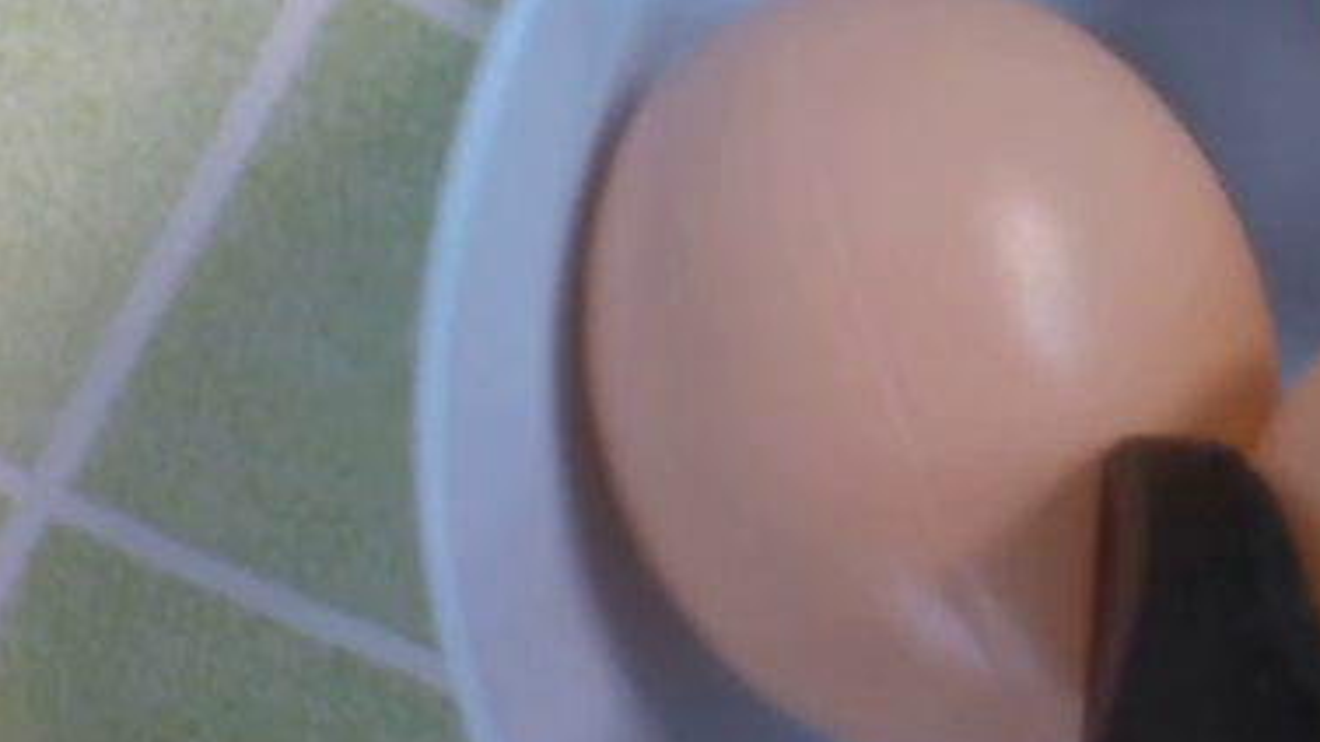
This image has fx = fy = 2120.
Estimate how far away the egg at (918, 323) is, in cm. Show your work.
True size ≈ 4.3 cm
Opposite edges: (719, 652), (1089, 41)
Size in pixels = √((1089 − 719)² + (652 − 41)²) = 714 px
Depth = focal length × true size ÷ size in pixels = 2120 × 4.3 ÷ 714 = 12.8 cm
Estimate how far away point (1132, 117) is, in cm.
12.8
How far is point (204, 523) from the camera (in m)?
0.16
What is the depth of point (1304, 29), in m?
0.15
